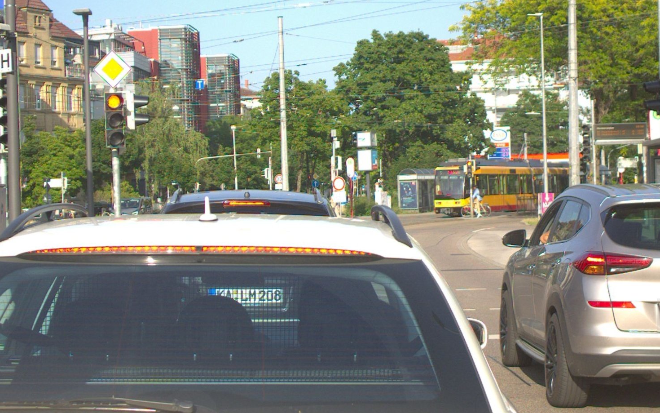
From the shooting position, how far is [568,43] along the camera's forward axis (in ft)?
226

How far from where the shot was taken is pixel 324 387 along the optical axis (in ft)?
12.4

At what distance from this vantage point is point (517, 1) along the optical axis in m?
70.1

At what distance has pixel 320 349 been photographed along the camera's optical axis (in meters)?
3.51

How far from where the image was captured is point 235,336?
13.4 feet

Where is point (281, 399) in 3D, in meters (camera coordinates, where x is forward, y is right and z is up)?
(3.60, -0.11, -0.45)

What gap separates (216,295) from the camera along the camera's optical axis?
139 inches

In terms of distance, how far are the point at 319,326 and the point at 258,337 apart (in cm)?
16

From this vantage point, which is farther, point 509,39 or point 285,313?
point 509,39

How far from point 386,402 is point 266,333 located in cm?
39

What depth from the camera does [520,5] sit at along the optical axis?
6978 cm

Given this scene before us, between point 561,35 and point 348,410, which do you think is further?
point 561,35

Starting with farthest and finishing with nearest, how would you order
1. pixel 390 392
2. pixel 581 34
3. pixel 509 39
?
pixel 581 34 → pixel 509 39 → pixel 390 392

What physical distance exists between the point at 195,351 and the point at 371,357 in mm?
510

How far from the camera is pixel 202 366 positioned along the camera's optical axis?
10.8 feet

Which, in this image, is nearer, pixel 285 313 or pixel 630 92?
pixel 285 313

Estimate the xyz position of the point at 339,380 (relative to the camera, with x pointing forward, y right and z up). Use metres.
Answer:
(3.64, 0.02, -0.41)

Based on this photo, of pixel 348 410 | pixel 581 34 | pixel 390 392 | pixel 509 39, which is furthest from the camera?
pixel 581 34

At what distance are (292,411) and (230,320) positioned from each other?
40 cm

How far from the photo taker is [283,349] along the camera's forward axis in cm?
349

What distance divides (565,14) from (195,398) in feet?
232

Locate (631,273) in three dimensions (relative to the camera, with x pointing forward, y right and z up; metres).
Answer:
(10.51, 2.06, -0.46)

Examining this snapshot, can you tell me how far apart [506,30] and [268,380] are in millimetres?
68096
